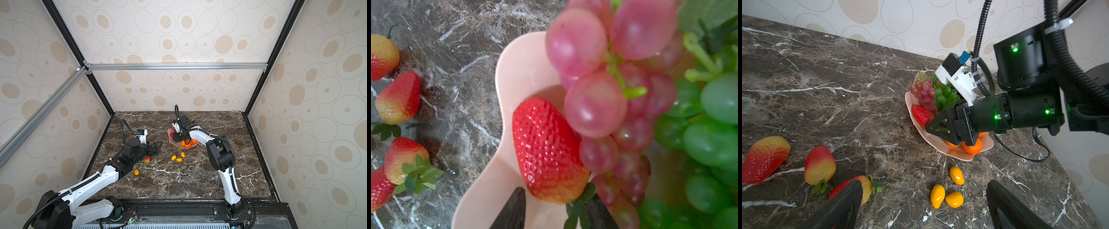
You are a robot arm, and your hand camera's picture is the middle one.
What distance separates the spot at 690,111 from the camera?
Roughly 72 mm from the viewpoint.
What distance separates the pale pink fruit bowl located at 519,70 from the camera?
Roughly 87 mm from the viewpoint.
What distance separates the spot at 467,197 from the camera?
Roughly 91 mm from the viewpoint.
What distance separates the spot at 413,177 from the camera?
Roughly 157 mm from the viewpoint.
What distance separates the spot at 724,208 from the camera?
Roughly 81 mm from the viewpoint.
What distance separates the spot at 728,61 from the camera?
Roughly 62 mm from the viewpoint.
